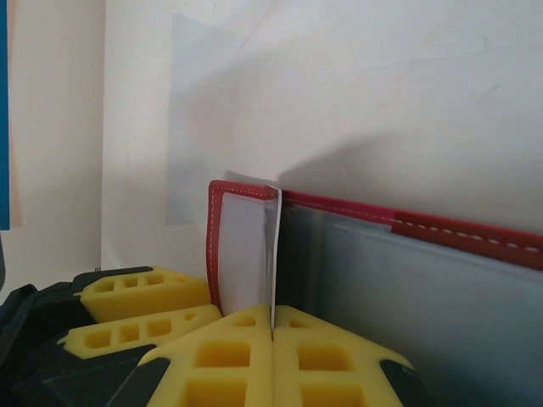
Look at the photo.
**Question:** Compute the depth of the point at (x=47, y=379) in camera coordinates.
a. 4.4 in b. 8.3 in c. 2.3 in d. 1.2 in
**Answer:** a

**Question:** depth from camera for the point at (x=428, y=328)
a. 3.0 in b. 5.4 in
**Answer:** a

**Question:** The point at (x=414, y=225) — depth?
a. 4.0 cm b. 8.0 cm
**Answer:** b

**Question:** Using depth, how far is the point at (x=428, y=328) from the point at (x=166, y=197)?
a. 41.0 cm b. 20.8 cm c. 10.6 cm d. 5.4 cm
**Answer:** b

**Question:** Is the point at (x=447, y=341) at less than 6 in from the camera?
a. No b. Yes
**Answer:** b

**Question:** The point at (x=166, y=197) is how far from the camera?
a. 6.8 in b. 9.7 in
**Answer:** b

